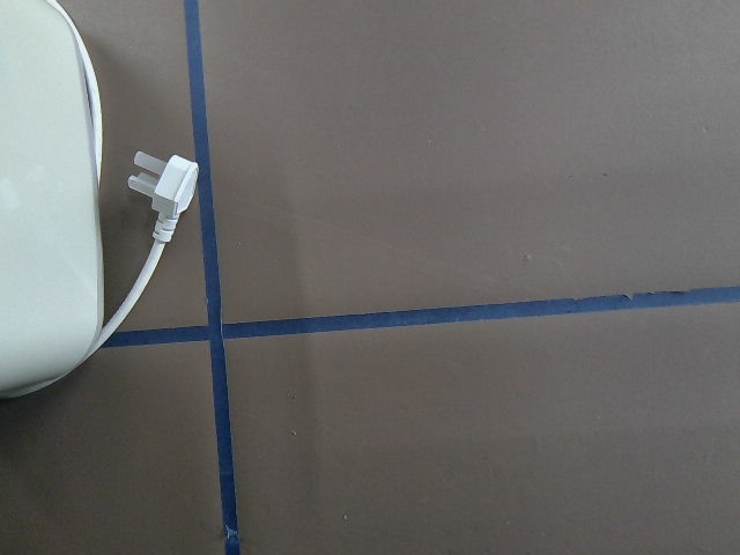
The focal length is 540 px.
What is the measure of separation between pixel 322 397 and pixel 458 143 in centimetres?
18.8

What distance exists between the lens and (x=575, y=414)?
341 mm

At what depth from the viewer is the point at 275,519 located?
1.160 feet

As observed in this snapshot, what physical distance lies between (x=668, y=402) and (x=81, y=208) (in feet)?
1.262

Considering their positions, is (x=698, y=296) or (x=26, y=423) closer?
(x=698, y=296)

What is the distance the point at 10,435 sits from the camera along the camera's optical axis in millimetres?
368

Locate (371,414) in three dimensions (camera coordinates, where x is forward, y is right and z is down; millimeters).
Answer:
(350, 1, 87)

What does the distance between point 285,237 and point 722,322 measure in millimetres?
283

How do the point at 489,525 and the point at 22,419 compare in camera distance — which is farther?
the point at 22,419

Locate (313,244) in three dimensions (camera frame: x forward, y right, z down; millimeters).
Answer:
(355, -37, -24)

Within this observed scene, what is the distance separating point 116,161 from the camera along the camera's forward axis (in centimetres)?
36.5

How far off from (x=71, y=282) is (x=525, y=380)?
28.4 centimetres

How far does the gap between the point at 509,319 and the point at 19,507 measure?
355 millimetres

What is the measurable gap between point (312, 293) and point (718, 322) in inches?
10.12

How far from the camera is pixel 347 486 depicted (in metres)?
0.351

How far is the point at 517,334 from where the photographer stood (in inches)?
13.55

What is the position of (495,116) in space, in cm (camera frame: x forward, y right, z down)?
(34.7, 8.1, -10.6)

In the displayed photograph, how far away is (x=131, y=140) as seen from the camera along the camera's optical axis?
364 millimetres

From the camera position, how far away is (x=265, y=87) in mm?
359

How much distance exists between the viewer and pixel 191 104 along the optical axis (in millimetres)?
362
